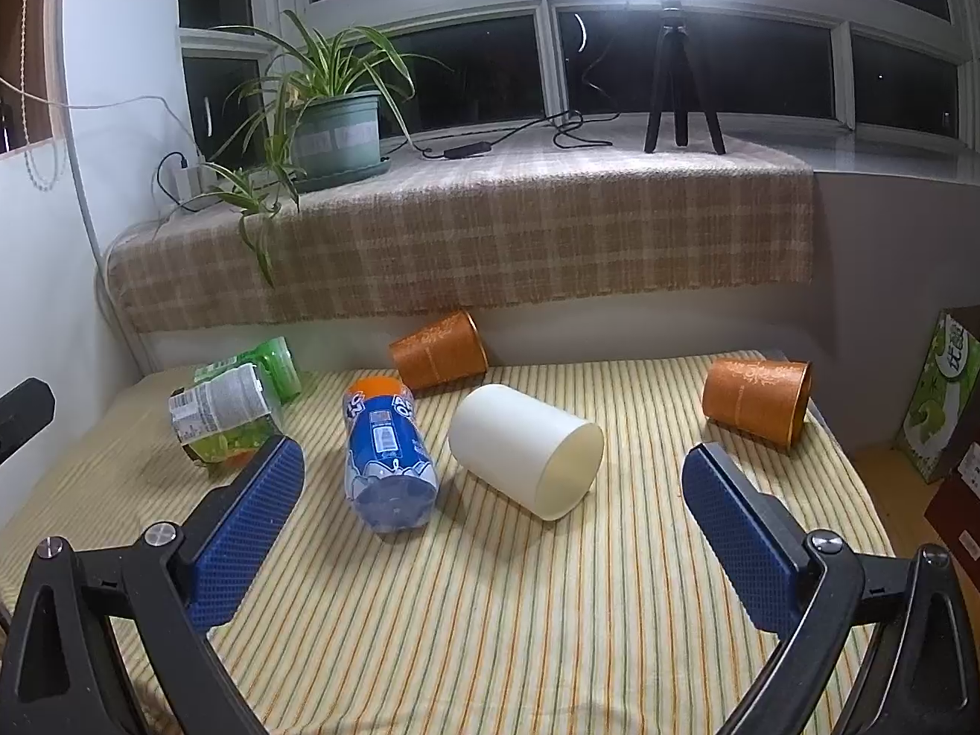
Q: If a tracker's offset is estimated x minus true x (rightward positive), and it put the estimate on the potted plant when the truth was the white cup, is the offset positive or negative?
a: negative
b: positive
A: a
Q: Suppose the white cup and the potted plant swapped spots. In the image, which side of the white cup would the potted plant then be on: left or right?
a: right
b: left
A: a
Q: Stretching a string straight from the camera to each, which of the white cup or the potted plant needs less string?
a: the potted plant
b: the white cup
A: b
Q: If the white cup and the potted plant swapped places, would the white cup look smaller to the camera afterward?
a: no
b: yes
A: b
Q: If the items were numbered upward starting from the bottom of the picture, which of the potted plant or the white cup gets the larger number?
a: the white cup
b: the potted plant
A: b
